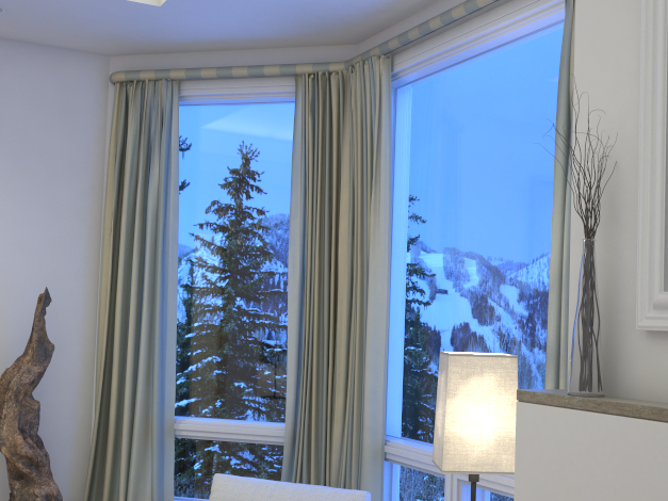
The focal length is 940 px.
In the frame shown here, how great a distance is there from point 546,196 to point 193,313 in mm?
1934

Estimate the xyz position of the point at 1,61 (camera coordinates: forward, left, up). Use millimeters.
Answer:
(4295, 1491, 848)

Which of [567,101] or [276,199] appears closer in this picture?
[567,101]

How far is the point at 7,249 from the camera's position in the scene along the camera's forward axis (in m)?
4.26

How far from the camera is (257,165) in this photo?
171 inches

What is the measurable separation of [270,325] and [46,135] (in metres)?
1.35

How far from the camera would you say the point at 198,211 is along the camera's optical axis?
14.4ft

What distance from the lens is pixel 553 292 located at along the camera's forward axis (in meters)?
2.73

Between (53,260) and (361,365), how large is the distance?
1535 millimetres

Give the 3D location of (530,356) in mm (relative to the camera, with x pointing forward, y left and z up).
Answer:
(3061, -641, -347)

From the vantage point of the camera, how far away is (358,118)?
394 centimetres

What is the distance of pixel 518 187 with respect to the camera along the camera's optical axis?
318 cm

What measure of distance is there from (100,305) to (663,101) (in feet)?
10.0

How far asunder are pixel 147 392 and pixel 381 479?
3.91 ft

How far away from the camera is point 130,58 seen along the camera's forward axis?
448 centimetres

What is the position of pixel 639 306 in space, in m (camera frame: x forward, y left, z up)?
(1.97, -0.64, -0.12)

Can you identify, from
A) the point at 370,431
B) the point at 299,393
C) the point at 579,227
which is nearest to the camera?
the point at 579,227

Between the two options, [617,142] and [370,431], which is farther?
[370,431]

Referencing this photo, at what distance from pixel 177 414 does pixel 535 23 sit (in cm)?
239

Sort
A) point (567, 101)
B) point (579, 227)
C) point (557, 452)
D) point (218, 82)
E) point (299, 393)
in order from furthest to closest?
point (218, 82), point (299, 393), point (567, 101), point (579, 227), point (557, 452)

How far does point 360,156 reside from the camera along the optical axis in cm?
393

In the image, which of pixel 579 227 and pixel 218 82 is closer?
pixel 579 227

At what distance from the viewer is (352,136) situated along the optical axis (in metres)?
4.00
